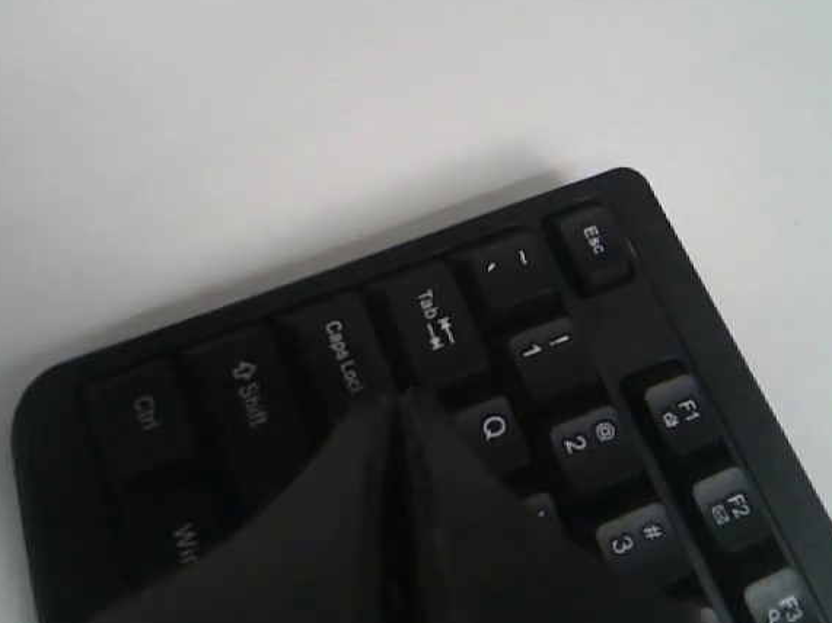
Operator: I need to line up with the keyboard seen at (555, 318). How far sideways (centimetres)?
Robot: 3.3 cm to the right
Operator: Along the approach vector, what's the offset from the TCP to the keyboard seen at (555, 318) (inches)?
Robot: 1.2 in
